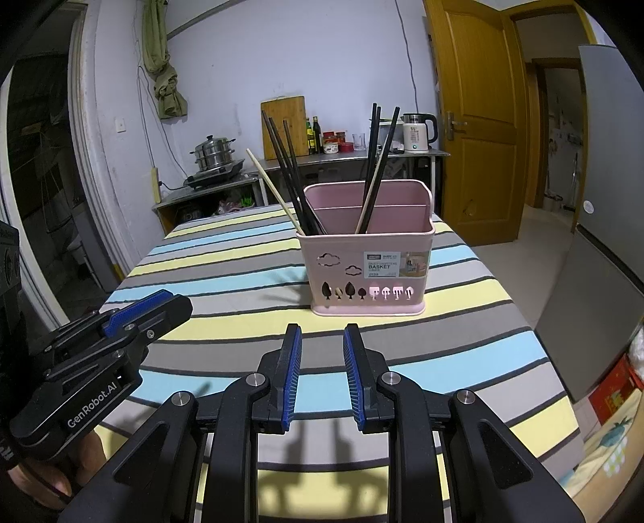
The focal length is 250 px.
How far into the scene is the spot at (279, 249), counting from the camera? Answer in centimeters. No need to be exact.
The depth is 48 centimeters.
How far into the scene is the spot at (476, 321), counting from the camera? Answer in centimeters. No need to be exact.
The depth is 26 centimeters.
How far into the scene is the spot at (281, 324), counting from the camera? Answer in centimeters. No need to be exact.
The depth is 31 centimeters.
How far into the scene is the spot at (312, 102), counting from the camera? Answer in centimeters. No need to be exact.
The depth is 145 centimeters.
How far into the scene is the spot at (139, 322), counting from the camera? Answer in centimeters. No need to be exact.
The depth is 11 centimeters.
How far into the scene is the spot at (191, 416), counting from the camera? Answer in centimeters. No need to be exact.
The depth is 6 centimeters.
